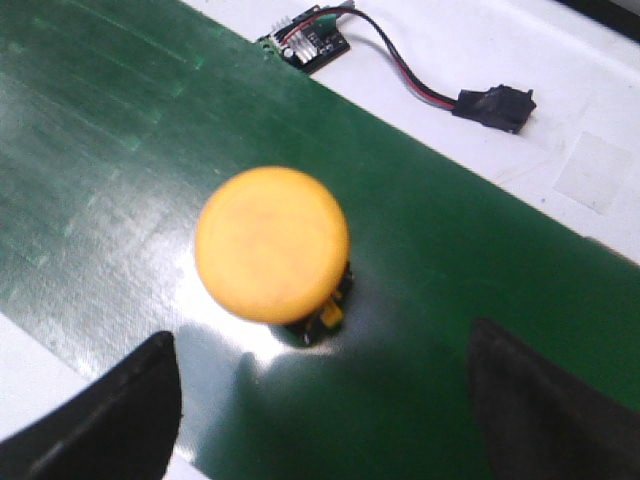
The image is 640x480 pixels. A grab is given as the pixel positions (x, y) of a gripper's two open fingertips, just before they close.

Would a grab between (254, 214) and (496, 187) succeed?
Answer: No

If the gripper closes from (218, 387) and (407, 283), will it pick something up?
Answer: No

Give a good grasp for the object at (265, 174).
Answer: [[185, 309], [370, 217]]

